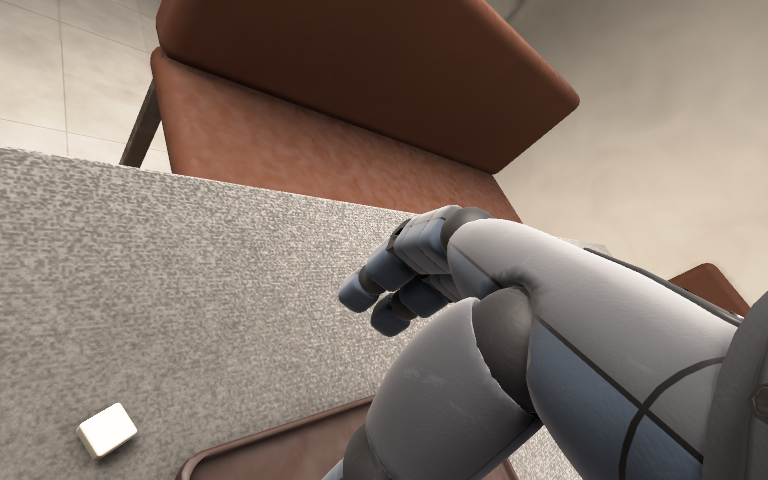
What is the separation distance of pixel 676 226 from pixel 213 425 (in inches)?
106.55

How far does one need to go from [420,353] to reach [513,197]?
10.297ft

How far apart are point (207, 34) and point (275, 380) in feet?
3.004

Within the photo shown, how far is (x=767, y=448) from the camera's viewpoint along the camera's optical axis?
0.114 ft

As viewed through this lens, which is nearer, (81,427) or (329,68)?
(81,427)

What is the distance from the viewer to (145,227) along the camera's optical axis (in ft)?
1.659

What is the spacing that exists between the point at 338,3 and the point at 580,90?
7.453 ft

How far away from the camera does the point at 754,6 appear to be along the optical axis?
2.151 meters

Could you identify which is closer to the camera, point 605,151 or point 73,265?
point 73,265

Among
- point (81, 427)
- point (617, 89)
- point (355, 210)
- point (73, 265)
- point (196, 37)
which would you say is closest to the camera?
point (81, 427)

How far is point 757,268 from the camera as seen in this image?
6.844 feet

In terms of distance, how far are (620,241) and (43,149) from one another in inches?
113.48

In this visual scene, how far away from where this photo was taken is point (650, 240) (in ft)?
7.930

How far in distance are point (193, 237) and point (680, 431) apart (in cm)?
57.9

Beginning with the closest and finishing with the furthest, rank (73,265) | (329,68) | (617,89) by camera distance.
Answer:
(73,265), (329,68), (617,89)

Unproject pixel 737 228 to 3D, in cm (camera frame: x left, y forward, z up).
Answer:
(-191.3, 214.9, 6.2)

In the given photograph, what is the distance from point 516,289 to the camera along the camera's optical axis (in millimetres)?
75

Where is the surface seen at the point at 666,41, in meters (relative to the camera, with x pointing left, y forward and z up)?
(-1.719, 2.417, 1.208)

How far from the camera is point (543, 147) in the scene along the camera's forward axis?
289.9cm

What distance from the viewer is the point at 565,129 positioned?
2.799 metres

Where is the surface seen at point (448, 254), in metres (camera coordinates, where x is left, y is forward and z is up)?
(-0.017, 0.106, -0.004)

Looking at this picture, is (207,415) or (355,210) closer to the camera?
(207,415)

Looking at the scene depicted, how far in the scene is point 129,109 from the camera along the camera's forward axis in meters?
1.531
